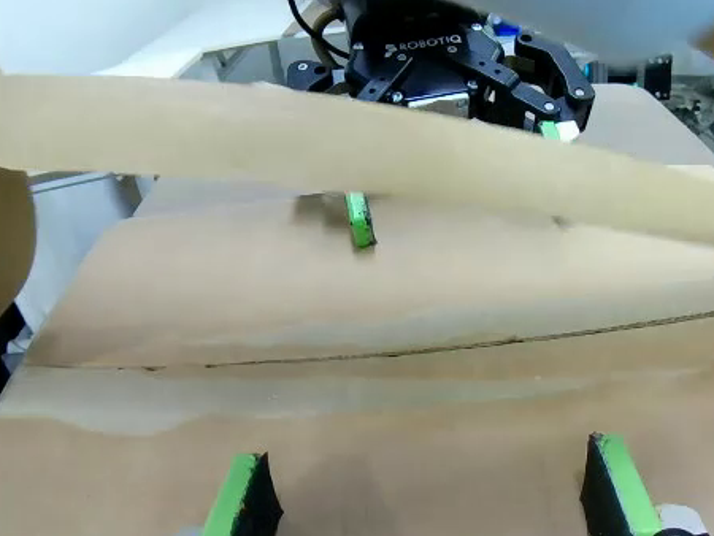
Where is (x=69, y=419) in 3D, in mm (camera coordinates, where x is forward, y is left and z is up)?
(191, 107, -55)

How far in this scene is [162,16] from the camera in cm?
249.3

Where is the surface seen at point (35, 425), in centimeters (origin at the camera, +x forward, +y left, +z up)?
(18.9, 12.2, -5.8)

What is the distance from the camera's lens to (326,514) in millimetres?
138

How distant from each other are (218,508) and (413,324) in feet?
0.377

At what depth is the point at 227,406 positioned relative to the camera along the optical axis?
186mm

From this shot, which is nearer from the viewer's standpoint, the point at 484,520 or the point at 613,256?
the point at 484,520

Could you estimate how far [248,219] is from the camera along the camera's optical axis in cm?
30.9

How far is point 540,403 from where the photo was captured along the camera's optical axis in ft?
0.551

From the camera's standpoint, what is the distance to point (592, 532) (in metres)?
0.118

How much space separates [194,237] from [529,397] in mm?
198

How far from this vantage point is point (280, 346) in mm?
209

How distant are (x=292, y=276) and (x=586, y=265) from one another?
4.92 inches

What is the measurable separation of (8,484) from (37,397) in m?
0.046

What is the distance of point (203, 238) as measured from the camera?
294mm

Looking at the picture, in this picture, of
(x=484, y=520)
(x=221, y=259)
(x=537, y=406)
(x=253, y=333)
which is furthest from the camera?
(x=221, y=259)

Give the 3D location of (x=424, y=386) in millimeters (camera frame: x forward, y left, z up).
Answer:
(183, -22, -38)

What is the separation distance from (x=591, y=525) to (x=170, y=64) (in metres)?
1.196

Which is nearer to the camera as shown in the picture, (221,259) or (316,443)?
(316,443)

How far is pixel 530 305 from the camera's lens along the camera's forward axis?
20.9 centimetres

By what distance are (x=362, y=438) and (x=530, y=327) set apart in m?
0.074

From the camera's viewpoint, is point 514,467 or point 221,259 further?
point 221,259

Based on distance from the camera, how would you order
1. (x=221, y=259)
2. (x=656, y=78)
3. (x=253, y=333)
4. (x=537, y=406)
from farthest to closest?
(x=656, y=78) > (x=221, y=259) > (x=253, y=333) > (x=537, y=406)
